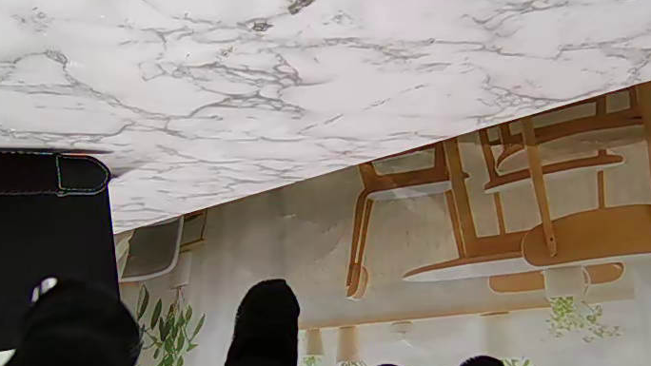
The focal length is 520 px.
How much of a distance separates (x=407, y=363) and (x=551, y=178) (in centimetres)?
29.4

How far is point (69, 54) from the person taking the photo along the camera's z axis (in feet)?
0.89

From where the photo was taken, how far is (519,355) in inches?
23.10

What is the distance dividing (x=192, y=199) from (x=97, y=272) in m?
0.19

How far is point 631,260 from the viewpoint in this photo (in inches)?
22.11

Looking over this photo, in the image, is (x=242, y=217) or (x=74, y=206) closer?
(x=74, y=206)

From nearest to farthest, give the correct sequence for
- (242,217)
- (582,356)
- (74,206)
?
(74,206)
(582,356)
(242,217)

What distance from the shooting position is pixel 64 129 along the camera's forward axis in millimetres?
369

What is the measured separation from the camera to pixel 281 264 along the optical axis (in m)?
0.80

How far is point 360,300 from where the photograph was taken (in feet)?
2.33

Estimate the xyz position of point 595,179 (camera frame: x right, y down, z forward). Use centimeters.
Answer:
(31.7, -0.4, 60.4)

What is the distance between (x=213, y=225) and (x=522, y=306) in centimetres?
53.0

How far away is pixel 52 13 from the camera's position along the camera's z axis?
9.22 inches

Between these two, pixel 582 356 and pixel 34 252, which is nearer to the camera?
pixel 34 252

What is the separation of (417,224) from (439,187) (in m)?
0.06

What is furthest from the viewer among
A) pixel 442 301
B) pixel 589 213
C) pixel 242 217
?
pixel 242 217

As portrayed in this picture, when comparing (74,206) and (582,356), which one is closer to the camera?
(74,206)

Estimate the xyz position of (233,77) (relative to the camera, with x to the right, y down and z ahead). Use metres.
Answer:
(-0.052, -0.059, 0.316)

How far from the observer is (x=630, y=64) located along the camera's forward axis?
36.2cm

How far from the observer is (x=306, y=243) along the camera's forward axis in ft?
2.55

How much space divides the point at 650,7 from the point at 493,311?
416 millimetres

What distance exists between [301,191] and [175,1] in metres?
0.58

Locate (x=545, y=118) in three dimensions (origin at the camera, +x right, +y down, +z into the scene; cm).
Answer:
(26.8, -7.7, 63.8)
